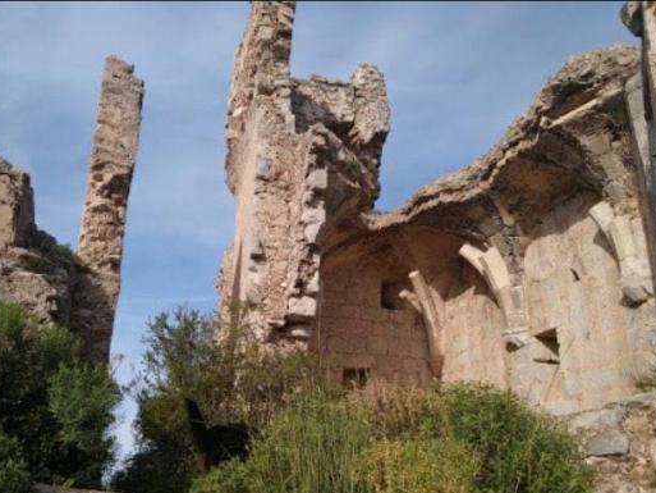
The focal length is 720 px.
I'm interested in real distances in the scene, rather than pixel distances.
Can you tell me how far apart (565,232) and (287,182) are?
420 cm

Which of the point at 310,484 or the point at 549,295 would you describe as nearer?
the point at 310,484

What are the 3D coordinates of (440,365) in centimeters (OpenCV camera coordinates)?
(203, 215, 1316)

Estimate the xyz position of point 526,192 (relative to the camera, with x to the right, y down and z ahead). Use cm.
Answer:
(301, -82, 1111)

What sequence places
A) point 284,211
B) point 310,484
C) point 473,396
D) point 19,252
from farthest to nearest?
point 284,211, point 19,252, point 473,396, point 310,484

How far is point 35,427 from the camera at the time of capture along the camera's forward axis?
6.48 metres

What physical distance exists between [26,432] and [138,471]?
1914mm

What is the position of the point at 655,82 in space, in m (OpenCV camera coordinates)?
(2.74, -1.37, 6.17)

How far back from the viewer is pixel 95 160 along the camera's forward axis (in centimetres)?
1157

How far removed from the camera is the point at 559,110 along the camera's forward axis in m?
9.32

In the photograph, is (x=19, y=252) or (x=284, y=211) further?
(x=284, y=211)

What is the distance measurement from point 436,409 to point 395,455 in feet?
3.51

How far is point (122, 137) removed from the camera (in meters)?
11.9

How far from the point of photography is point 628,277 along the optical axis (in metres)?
8.80

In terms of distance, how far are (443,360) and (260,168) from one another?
5.02 meters

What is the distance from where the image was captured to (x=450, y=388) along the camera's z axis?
23.5ft

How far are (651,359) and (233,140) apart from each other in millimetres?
8151

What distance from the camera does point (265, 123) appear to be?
11.3 meters

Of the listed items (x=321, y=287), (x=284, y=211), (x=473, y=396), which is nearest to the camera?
(x=473, y=396)

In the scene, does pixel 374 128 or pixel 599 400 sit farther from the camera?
pixel 374 128

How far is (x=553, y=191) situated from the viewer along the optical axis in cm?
1087

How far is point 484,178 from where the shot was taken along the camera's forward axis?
37.2 feet

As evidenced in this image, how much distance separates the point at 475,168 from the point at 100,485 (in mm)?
7378
